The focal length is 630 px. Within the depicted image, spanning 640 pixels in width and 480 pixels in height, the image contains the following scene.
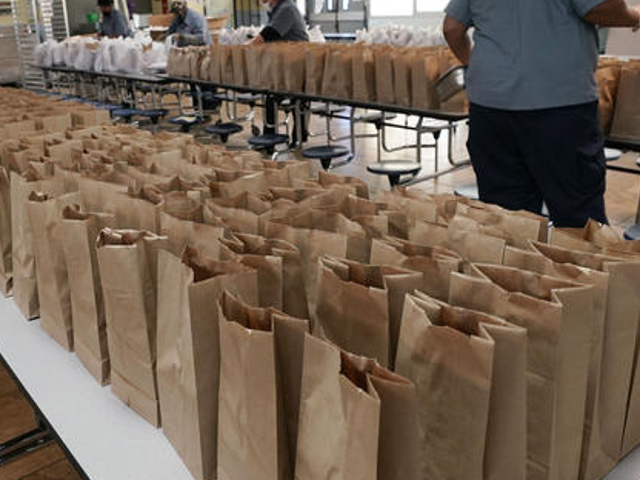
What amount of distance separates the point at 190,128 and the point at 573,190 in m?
5.41

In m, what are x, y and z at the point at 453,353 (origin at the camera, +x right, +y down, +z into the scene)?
(0.14, 0.12, 0.67)

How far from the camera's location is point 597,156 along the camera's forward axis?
8.61ft

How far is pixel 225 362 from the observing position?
2.55 feet

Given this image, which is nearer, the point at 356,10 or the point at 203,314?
the point at 203,314

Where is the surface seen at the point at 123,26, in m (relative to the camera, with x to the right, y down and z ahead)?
(-3.09, -3.34, 9.72)

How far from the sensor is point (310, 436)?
0.67 metres

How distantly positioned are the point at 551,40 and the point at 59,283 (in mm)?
2061

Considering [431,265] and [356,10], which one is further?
[356,10]

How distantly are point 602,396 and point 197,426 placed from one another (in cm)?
54

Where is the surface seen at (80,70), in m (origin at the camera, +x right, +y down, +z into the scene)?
(-3.35, -2.38, 8.60)

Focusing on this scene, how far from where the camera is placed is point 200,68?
5.86m

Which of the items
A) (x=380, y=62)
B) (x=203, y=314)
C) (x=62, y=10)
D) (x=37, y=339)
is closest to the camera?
(x=203, y=314)

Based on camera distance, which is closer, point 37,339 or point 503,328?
point 503,328

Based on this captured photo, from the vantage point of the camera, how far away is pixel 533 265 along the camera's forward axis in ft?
2.88

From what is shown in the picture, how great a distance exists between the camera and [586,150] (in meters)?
2.59

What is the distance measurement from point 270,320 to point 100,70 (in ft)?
26.6

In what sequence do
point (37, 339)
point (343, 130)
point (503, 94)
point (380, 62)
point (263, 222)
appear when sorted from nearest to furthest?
point (263, 222) → point (37, 339) → point (503, 94) → point (380, 62) → point (343, 130)

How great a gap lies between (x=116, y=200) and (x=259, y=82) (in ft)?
13.4

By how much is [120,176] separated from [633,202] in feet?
13.4

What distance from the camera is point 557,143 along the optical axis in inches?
101

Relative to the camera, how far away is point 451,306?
719 mm

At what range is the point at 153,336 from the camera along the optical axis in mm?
1006
